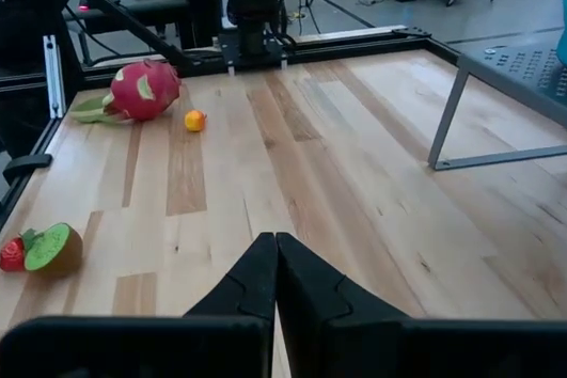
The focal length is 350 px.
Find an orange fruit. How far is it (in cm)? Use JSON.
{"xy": [195, 117], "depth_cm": 51.7}
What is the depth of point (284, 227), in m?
0.360
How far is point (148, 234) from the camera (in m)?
0.366
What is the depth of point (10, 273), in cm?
33.6
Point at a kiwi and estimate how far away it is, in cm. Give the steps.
Location: (53, 256)
Endpoints: (27, 249), (81, 249)
Apparent span = 81 − 27 = 54 px
Real span ≈ 5.0 cm
Distance = focal length × real span ÷ apparent span = 350 × 5.0 ÷ 54 = 32.4 cm
